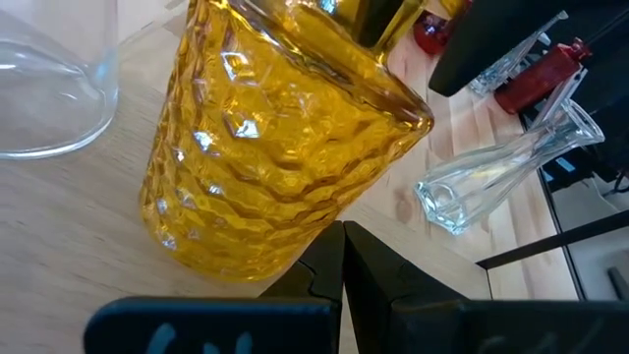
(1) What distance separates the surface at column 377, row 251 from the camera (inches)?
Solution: Approximately 3.2 in.
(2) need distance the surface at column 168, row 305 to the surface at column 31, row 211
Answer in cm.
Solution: Best guess: 9.7 cm.
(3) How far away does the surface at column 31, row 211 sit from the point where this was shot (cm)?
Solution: It's about 9.8 cm away.
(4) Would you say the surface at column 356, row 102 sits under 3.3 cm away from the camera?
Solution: No
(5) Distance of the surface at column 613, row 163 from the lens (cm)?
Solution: The surface at column 613, row 163 sits about 63.2 cm away.
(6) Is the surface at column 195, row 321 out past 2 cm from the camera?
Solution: Yes
